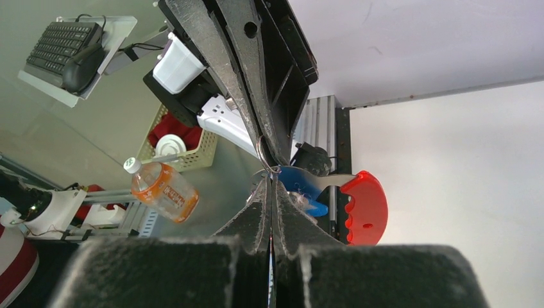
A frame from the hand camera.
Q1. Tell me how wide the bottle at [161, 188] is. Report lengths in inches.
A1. The bottle at [161, 188]: about 3.6 in.

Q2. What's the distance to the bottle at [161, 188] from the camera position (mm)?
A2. It's roughly 591 mm from the lens.

